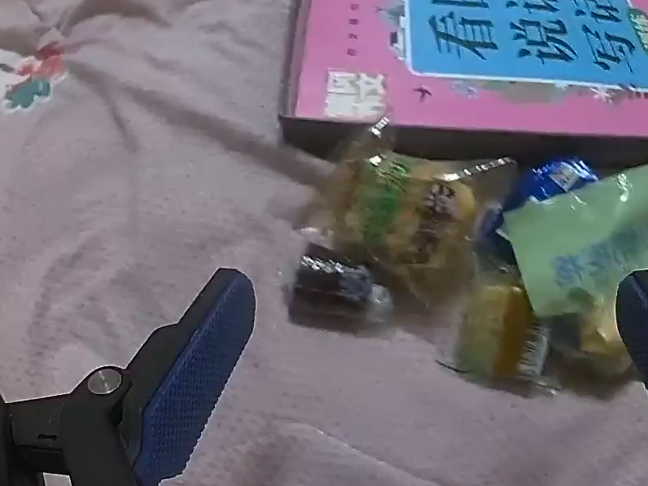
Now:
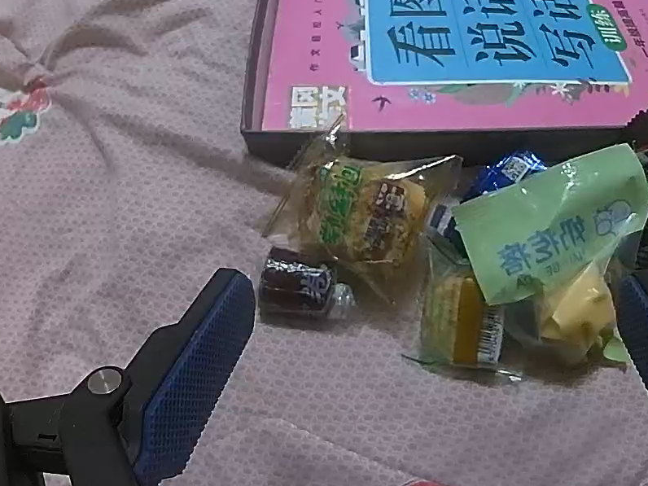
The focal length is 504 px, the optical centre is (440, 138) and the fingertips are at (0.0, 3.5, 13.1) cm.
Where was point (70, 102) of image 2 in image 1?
[88, 72]
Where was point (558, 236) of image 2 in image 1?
[610, 250]
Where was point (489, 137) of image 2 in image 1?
[532, 138]
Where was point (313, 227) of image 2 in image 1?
[352, 224]
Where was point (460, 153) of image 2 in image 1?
[511, 156]
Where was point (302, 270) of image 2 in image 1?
[340, 270]
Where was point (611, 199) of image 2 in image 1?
out of view
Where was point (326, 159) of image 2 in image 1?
[371, 152]
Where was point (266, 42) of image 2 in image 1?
[302, 22]
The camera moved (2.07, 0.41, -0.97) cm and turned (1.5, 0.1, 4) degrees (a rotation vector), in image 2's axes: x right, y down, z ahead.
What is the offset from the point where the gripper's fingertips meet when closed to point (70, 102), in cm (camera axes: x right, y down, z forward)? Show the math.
Match in image 1: (88, 72)
Lens distortion: too large to triangulate
Depth by eye ≈ 22.6 cm
Right of the camera ≈ -20.7 cm
Down from the camera ≈ -2.1 cm
From the fingertips = (right, down, depth) - fingertips = (-20.7, -2.1, 22.6) - (0.0, 3.5, 13.1) = (-20.7, -5.6, 9.5) cm
Between the fingers? no
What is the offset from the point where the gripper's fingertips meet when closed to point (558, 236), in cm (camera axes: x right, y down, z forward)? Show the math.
Match in image 1: (610, 250)
Lens distortion: too large to triangulate
Depth by eye ≈ 18.3 cm
Right of the camera ≈ 4.4 cm
Down from the camera ≈ 3.7 cm
From the fingertips = (right, down, depth) - fingertips = (4.4, 3.7, 18.3) - (0.0, 3.5, 13.1) = (4.4, 0.2, 5.2) cm
Between the fingers? no
